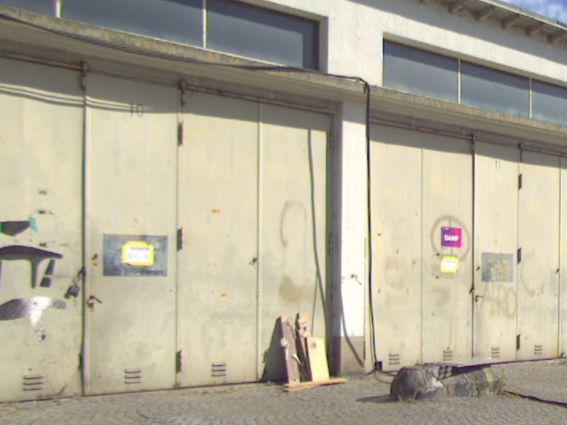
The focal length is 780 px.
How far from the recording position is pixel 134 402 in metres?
8.78

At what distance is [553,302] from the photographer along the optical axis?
518 inches

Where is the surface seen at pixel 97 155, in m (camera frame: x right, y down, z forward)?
(-2.04, -0.59, 9.46)

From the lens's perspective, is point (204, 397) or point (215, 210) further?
point (215, 210)

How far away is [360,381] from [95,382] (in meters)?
3.20

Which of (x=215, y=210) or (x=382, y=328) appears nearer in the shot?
(x=215, y=210)

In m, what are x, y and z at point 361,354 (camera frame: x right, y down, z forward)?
(1.09, 1.92, 10.88)

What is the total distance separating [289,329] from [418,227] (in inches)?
106

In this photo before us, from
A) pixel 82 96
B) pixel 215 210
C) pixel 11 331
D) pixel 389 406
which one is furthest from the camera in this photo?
pixel 215 210

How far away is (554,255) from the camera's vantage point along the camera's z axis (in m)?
13.2

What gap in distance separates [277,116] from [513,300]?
5.13 meters

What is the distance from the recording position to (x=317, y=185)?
1088 cm

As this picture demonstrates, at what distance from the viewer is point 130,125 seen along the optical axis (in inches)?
381

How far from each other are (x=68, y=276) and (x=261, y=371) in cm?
262

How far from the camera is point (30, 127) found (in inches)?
359

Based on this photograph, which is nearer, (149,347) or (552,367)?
(149,347)

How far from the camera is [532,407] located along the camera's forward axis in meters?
8.05

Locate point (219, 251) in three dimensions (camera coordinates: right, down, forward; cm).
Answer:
(-77, 48, 1009)

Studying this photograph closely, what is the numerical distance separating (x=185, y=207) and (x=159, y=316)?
1.32 meters

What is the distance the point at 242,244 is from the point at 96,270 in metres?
1.84

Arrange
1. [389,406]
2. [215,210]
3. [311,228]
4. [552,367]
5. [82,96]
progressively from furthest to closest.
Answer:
[552,367] → [311,228] → [215,210] → [82,96] → [389,406]

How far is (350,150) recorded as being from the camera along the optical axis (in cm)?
1102

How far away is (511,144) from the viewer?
42.1ft
